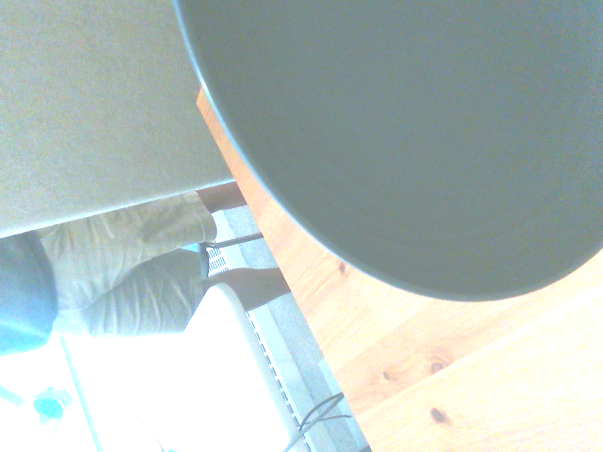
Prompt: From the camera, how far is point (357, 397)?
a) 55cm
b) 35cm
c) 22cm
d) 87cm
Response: a)

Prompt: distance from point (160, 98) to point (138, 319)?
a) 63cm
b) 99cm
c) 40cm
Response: a)

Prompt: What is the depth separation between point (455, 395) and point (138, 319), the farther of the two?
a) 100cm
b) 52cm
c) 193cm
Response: a)

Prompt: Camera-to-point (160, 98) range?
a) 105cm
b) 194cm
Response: a)

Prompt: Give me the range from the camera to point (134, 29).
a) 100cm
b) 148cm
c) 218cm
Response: a)

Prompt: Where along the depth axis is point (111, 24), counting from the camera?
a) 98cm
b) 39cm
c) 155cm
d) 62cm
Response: a)

